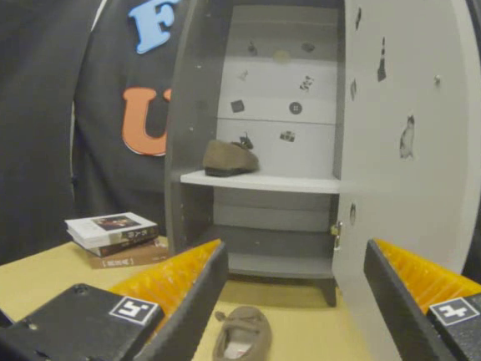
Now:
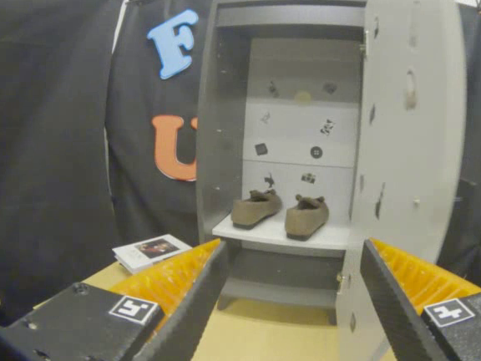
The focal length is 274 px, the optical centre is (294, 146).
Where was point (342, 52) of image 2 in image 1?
[320, 16]
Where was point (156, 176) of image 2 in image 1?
[121, 151]
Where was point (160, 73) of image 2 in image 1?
[137, 48]
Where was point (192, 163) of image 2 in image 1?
[161, 136]
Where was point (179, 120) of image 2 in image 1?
[152, 92]
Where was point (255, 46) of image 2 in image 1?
[236, 12]
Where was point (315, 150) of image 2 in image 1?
[294, 106]
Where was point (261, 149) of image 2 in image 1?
[238, 106]
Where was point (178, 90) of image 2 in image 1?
[153, 64]
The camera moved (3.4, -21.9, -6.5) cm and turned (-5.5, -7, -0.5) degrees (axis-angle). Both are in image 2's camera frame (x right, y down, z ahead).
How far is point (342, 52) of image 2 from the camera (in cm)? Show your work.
In image 1: (320, 16)
Lens distortion: too large to triangulate
Estimated depth ~ 80.0 cm
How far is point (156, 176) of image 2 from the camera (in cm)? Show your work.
In image 1: (121, 151)
Lens distortion: too large to triangulate
Estimated depth ~ 106.8 cm
